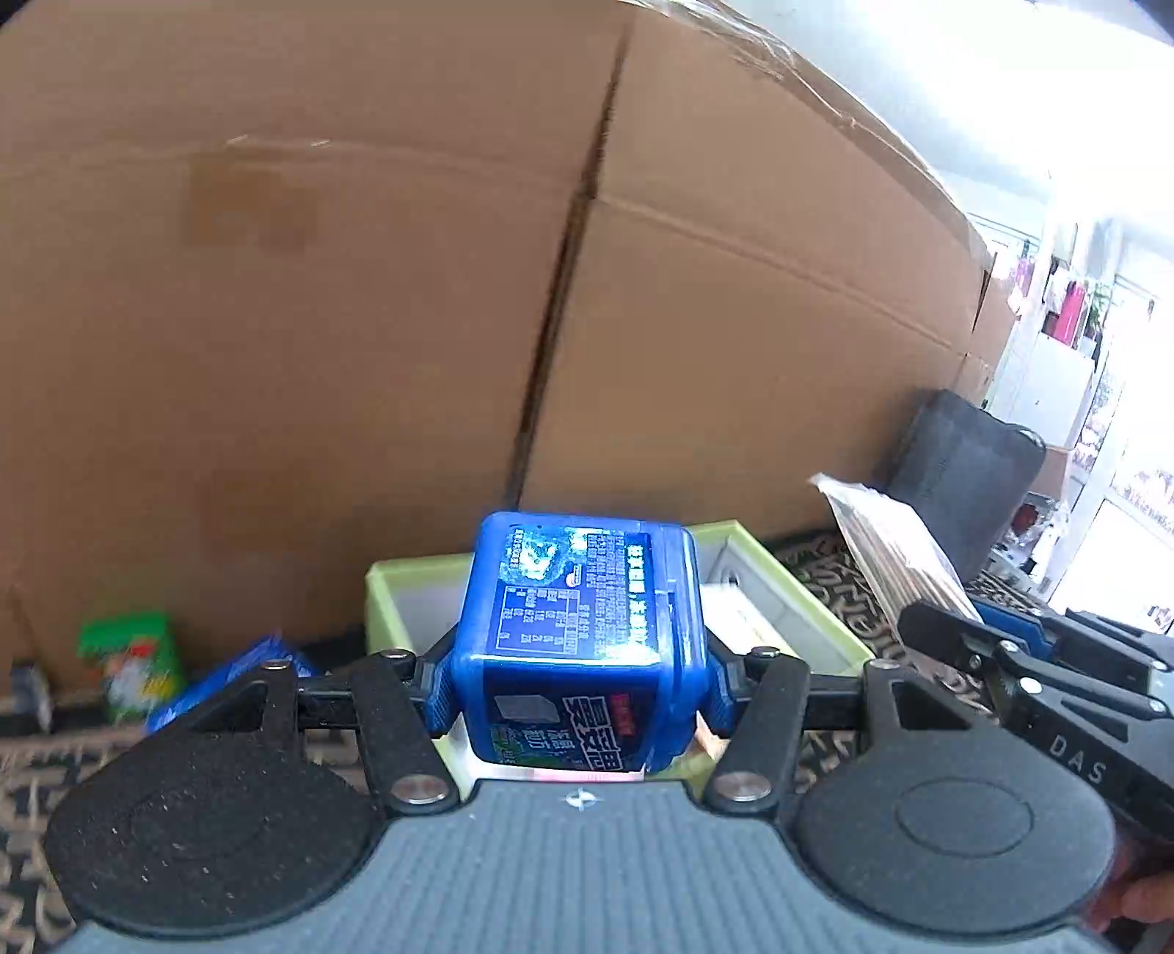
<question>Does the blue plastic container @ (580, 630) stretch wider than 20 mm? Answer in JSON.</question>
<answer>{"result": true}</answer>
<question>What's the distance from my viewpoint to the blue plastic container @ (580, 630)? Measure in millimeters. Answer in JSON.</question>
<answer>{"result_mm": 112}</answer>
